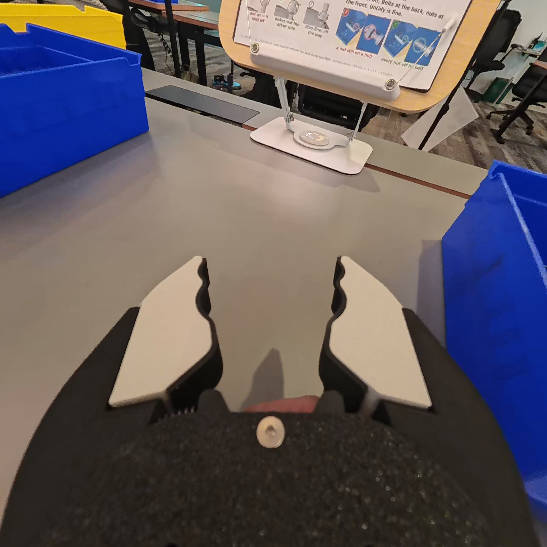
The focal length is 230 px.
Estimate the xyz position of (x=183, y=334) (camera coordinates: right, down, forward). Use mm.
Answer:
(-30, 20, 76)

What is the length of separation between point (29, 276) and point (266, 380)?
0.229 m

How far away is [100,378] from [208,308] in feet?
0.156

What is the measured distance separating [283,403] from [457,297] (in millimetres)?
197

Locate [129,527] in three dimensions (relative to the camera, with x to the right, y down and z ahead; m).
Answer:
(-0.023, 0.041, 0.037)

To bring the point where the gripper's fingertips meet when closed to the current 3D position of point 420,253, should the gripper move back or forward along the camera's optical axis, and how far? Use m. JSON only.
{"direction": "forward", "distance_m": 0.154}

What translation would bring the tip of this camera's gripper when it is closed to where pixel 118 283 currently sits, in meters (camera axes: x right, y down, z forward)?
(-0.143, 0.019, 0.069)

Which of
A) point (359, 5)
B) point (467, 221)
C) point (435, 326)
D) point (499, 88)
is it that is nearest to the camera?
point (435, 326)

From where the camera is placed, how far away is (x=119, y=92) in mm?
331

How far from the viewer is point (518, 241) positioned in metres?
0.169

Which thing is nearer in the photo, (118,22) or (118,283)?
(118,283)

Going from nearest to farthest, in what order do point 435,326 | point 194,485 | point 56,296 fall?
point 194,485 → point 56,296 → point 435,326

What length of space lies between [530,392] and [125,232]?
34.5 cm

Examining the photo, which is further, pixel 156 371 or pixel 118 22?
pixel 118 22

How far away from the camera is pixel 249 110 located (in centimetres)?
54.5

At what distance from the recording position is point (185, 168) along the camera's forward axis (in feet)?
1.153

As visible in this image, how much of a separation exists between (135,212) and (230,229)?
11.5cm

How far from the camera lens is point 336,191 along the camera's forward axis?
1.202ft

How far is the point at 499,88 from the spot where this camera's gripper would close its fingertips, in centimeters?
703.1

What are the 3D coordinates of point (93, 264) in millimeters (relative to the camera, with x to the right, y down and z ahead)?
(-175, -9, 222)

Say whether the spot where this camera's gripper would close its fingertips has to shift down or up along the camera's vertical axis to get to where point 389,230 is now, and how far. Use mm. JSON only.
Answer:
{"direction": "up", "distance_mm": 50}

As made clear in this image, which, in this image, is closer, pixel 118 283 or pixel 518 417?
pixel 518 417

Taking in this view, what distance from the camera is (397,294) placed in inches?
9.81

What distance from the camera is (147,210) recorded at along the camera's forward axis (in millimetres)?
281

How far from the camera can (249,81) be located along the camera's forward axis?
3.325 metres

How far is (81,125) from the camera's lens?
0.997ft

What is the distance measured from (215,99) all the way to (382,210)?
0.496 metres
